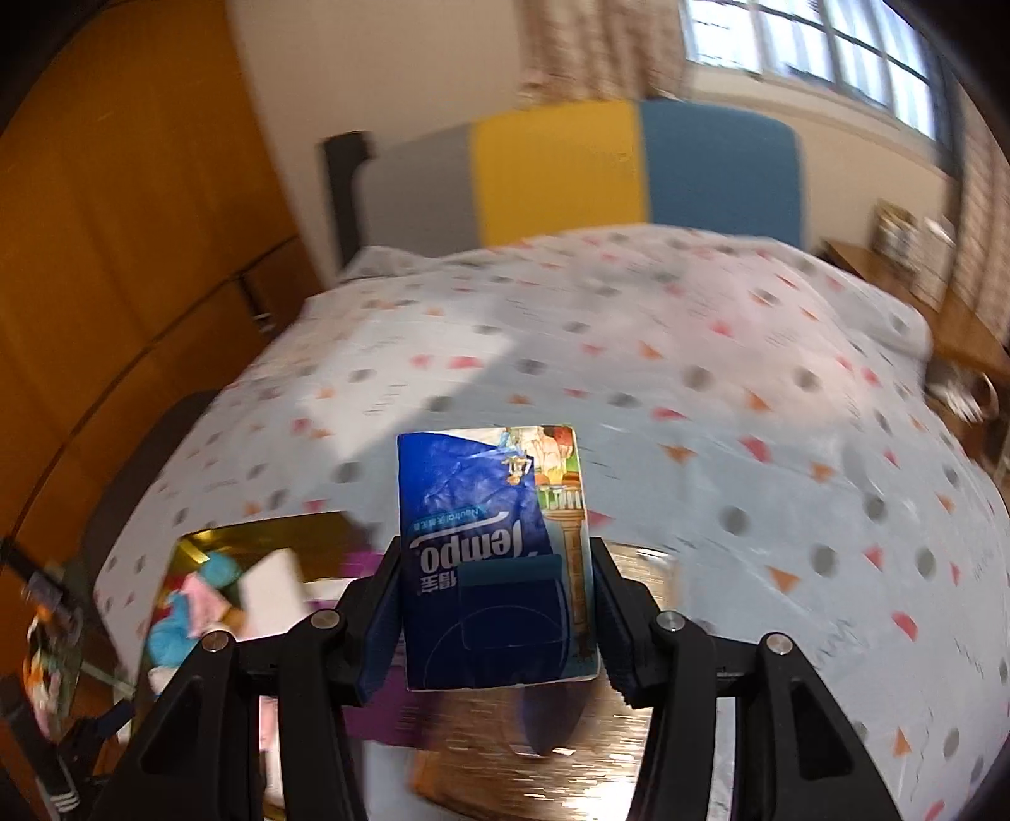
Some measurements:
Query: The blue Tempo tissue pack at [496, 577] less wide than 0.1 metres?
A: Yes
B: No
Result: A
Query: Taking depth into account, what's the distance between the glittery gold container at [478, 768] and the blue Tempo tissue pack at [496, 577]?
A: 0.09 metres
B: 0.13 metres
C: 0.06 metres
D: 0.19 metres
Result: B
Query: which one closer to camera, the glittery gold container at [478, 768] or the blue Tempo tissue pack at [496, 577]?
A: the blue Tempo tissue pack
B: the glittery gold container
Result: A
